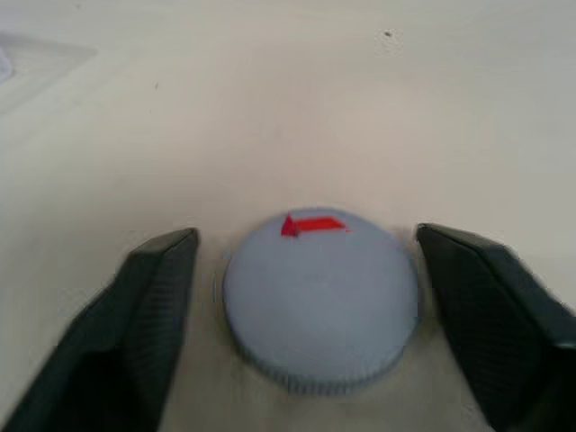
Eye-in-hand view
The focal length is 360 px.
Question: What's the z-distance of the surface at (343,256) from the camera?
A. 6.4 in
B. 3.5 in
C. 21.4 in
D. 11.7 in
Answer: B. 3.5 in

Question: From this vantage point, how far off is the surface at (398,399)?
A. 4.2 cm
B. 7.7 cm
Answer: B. 7.7 cm

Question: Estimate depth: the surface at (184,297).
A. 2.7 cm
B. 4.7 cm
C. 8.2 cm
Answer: C. 8.2 cm

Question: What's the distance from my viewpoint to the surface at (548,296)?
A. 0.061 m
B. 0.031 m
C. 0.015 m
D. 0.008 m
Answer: A. 0.061 m

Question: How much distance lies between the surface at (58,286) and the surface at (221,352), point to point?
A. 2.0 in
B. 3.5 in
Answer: A. 2.0 in

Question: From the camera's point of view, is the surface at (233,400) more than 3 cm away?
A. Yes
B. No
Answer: A. Yes

